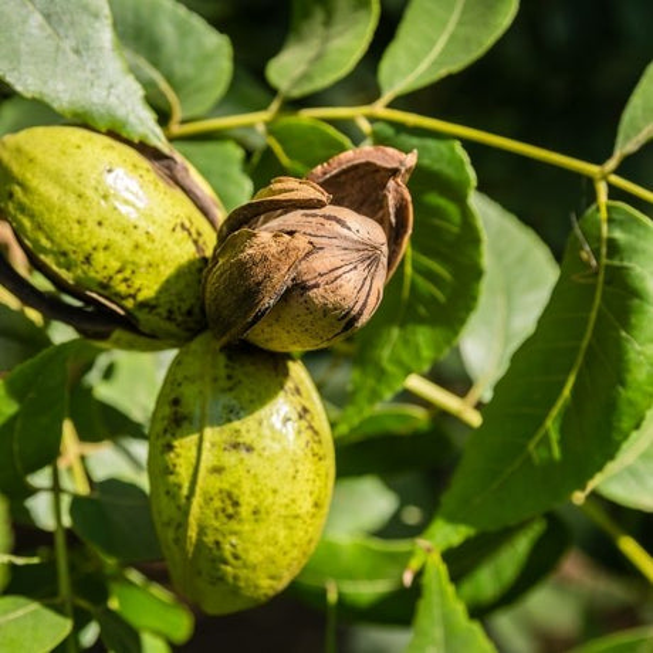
the green pecan fruit at [239, 472] actual length = 4.5 centimeters
estimated depth of the green leaf at [422, 277] = 34.6 centimeters
breadth of the green pecan fruit at [239, 472] = 3.1 centimeters
estimated depth of the green pecan fruit at [239, 472] = 29.8 centimeters
